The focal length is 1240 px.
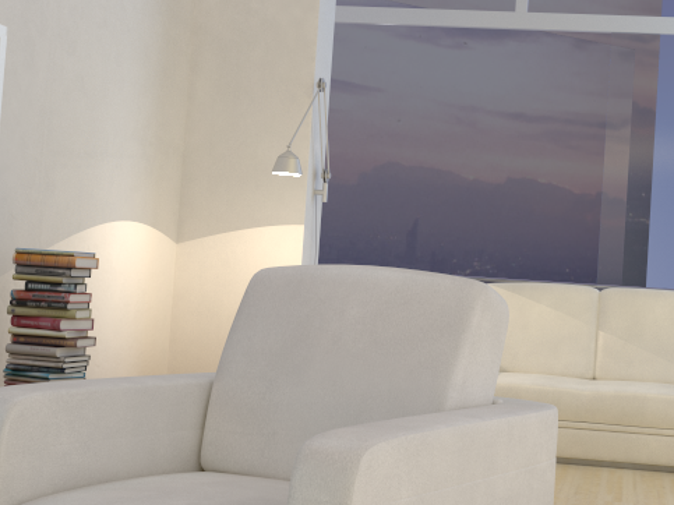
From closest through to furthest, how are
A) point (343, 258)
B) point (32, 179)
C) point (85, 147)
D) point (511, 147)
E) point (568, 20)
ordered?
point (32, 179), point (85, 147), point (568, 20), point (343, 258), point (511, 147)

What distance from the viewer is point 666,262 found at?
8.80m

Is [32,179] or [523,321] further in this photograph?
[523,321]

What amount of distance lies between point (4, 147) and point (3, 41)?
1045 millimetres

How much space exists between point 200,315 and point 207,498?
4.49 meters

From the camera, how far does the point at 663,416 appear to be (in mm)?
5705

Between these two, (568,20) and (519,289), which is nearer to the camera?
(519,289)

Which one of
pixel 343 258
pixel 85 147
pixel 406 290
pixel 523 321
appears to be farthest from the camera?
pixel 343 258

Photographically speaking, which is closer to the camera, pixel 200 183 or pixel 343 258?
pixel 200 183

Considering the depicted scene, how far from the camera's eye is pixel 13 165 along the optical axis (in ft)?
16.8

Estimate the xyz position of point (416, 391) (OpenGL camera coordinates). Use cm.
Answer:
(17, -29, -258)

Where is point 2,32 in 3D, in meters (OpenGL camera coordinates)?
(-1.06, 0.70, -4.05)

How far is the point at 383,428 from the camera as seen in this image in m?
2.14

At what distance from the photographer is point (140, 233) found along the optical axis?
6.42 m

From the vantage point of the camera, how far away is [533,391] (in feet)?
19.2

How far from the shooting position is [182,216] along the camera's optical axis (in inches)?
272

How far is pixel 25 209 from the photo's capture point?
525 cm

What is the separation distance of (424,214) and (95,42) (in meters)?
8.94

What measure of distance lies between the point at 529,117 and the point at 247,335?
41.4ft

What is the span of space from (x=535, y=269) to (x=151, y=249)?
9.24m

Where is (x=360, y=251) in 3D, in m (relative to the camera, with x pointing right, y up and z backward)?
(0.28, 0.01, -14.08)

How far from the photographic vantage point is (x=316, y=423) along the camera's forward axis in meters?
2.68

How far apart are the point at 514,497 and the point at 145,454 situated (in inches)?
31.8
